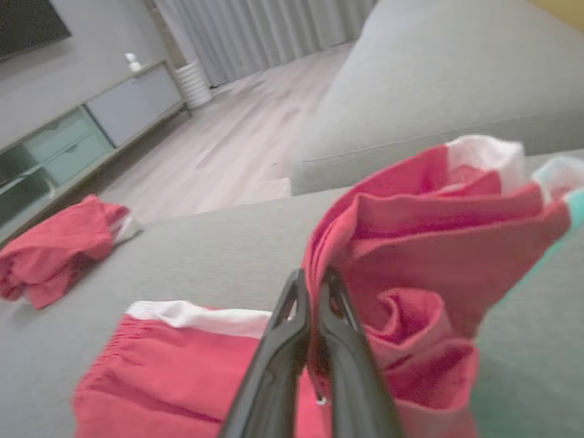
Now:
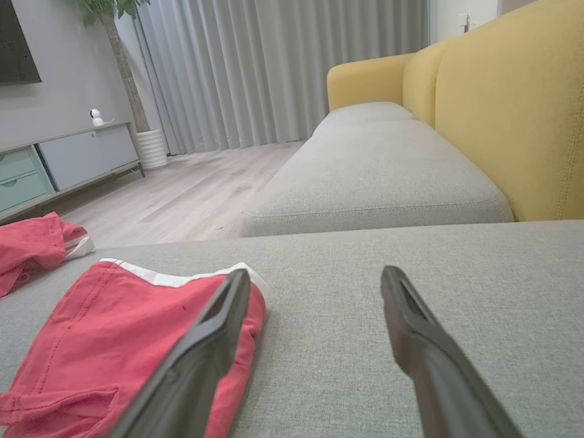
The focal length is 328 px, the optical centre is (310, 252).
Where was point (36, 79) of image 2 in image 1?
[66, 34]
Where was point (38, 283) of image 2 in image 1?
[92, 278]
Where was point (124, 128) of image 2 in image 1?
[162, 68]
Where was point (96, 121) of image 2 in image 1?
[134, 67]
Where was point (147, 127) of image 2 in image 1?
[184, 61]
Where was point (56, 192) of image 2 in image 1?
[115, 149]
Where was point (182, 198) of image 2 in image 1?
[231, 135]
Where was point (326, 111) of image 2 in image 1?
out of view
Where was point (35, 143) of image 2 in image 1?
[82, 103]
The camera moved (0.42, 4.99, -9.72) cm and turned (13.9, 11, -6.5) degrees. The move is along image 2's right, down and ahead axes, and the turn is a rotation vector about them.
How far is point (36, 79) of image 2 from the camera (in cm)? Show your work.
Match in image 1: (66, 34)
Lens distortion: too large to triangulate
Depth ≈ 231.7 cm
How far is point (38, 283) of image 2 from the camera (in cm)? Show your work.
Match in image 1: (92, 278)
Lens distortion: small
Without the rotation = (92, 278) rotated by (-13.9, -11, 6.5) degrees = (-34, 338)
Parallax in x = -34 − 38 = -72 px
Pixels from centre = -34 − 310 = -344 px
Depth = (focal length × move right − pixels from centre × move ahead) / parallax = (328 × 0.42 − (-344) × (-9.72)) / (-72) = (137.76 − 3343.68) / (-72) = -3205.92 / (-72) = 44.5 cm
